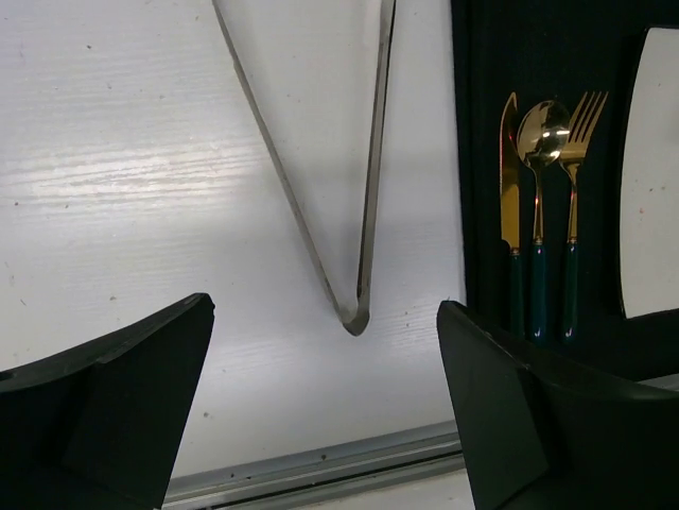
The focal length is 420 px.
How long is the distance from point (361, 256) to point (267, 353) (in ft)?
0.310

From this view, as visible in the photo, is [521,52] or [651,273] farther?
[651,273]

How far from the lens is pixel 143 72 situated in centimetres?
25.0

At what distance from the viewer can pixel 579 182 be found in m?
0.314

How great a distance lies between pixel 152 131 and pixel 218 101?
0.045m

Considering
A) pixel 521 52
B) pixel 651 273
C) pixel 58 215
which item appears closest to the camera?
pixel 58 215

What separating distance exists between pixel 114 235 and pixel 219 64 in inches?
4.95

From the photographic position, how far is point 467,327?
0.116 meters

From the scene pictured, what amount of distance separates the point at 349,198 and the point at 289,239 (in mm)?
50

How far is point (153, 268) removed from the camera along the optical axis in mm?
270

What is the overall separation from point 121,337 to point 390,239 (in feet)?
0.713

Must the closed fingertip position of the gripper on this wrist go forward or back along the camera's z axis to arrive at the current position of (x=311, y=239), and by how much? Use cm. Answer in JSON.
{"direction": "forward", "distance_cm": 13.7}

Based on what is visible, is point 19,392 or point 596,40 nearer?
point 19,392

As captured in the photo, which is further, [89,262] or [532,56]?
[532,56]

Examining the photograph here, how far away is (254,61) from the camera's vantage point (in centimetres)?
26.1

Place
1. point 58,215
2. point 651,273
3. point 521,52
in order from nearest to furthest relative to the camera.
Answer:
point 58,215, point 521,52, point 651,273

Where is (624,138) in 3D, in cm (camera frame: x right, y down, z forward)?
(21.0, -8.8, 30.3)

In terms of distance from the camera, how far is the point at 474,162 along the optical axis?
29.4cm

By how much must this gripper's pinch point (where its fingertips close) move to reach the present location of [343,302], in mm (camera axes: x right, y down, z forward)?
(9, 14, 149)

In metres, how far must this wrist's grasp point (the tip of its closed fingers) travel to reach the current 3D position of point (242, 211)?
0.146

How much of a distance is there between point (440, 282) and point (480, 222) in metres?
0.052

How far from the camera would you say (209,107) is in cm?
26.0

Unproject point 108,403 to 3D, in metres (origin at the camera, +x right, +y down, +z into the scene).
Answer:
(-0.048, 0.030, 0.086)

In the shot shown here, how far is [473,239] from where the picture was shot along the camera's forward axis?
1.004 ft

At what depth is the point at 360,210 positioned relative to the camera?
0.949 feet

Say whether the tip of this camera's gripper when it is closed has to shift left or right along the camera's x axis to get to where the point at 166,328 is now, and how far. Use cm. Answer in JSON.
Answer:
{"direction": "left", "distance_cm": 4.1}

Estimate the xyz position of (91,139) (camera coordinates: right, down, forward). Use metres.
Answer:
(-0.150, -0.072, 0.251)
